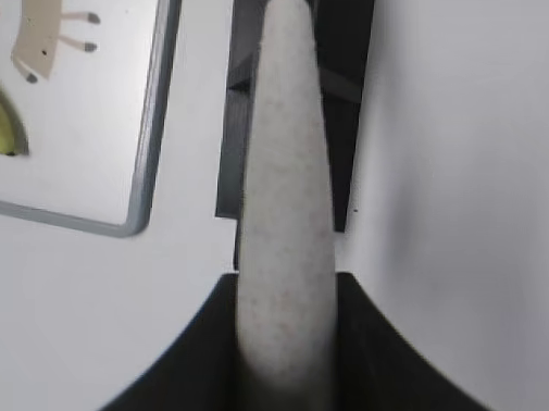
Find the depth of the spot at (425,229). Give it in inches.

12.5 in

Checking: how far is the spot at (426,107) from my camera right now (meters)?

0.304 m

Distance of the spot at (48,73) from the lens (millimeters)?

309 mm

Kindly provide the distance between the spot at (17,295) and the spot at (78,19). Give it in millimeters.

172 mm

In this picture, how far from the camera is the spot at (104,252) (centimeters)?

33.3 cm

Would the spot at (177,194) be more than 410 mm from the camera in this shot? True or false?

False

